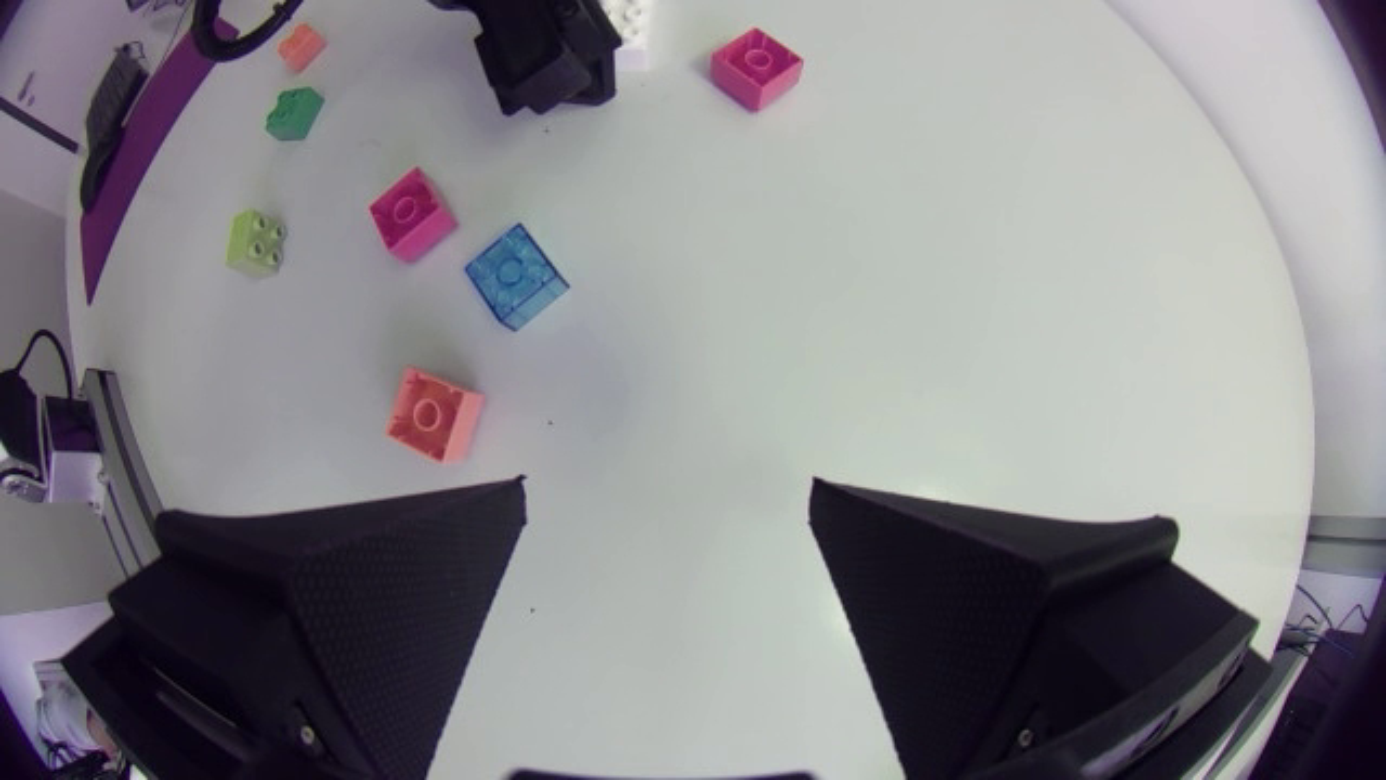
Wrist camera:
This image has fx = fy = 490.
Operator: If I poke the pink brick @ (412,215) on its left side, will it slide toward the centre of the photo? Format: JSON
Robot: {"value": "yes"}
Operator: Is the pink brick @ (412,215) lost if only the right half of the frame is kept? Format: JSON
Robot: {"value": "yes"}
